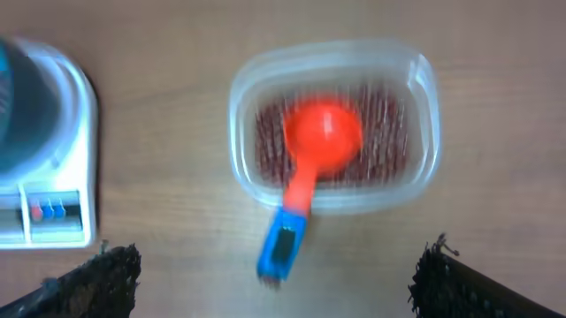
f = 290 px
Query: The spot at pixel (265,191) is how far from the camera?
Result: Estimated at 22.4 centimeters.
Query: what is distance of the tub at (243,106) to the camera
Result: The camera is 23.8 centimeters from the tub at (243,106).
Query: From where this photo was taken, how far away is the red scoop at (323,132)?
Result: The depth is 24.5 centimeters.
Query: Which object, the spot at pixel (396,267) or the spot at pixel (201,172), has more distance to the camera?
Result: It's the spot at pixel (201,172).
